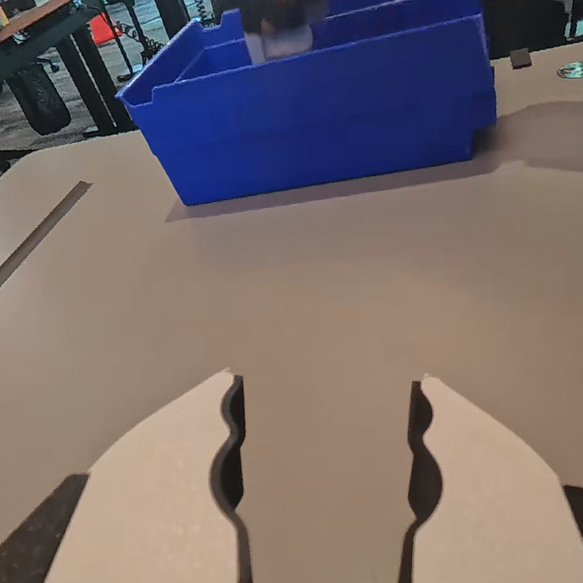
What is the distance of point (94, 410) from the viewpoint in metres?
0.339

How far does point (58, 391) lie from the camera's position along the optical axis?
0.366 metres

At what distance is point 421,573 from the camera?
0.219 feet

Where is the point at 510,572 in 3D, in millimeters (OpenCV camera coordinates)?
(31, 40, 66)

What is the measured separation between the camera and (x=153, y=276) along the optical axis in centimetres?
46.0

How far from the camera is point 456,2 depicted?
0.590 m

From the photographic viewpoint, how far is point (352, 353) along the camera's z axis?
31.6 cm

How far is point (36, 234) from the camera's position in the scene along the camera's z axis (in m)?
0.597

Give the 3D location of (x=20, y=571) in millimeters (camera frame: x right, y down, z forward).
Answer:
(-37, 39, 69)

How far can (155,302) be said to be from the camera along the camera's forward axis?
42.7 centimetres

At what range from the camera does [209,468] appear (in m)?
0.090
